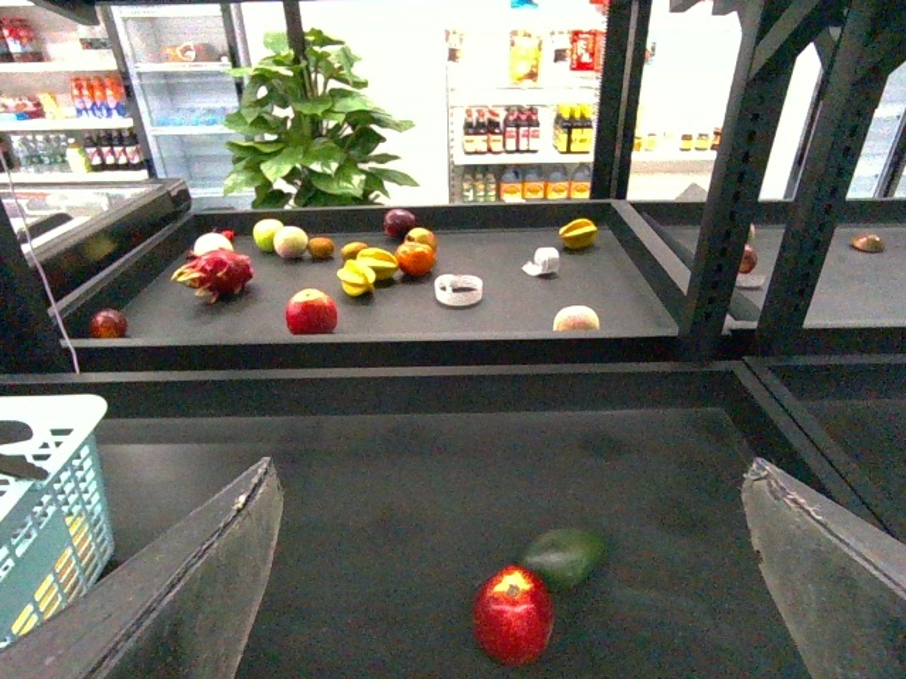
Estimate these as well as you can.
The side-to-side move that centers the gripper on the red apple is 0.043 m right.
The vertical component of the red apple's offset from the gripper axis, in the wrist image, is 0.380 m down.
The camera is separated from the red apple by 0.492 m.
